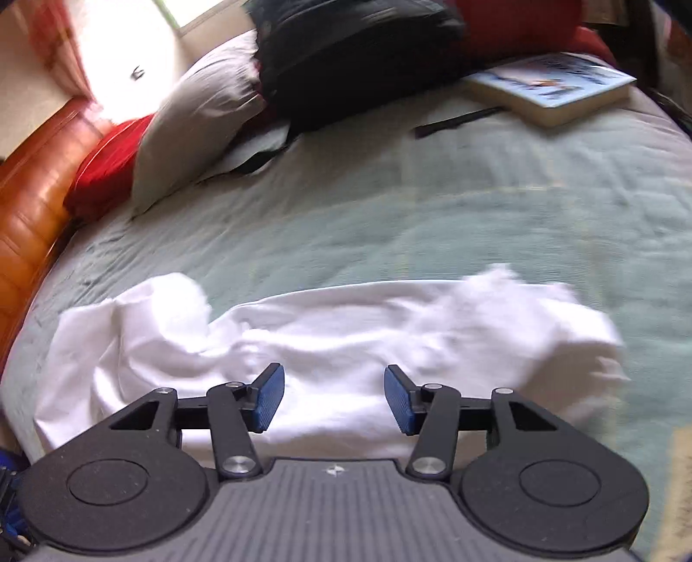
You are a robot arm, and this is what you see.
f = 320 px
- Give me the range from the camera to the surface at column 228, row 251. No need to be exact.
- 0.37 m
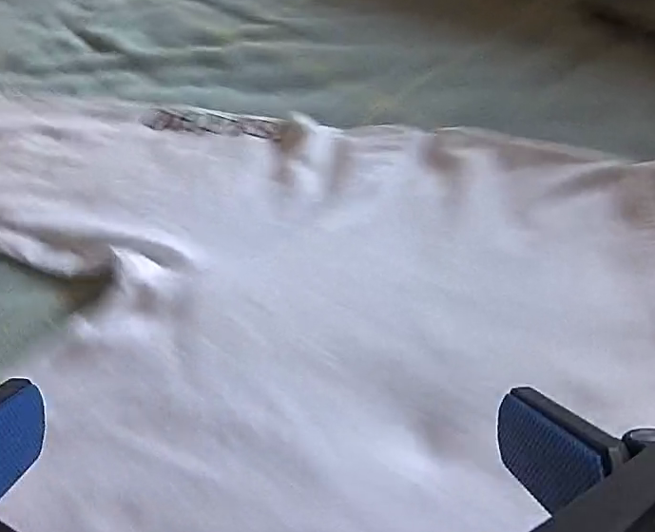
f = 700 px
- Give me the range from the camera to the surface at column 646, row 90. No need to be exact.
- 0.36 m
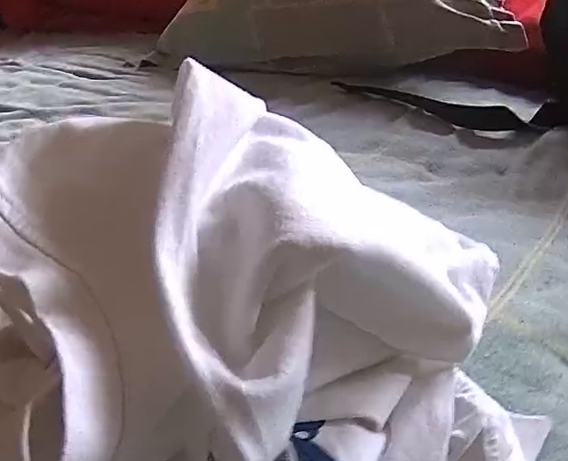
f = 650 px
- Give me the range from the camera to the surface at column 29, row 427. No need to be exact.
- 0.13 m
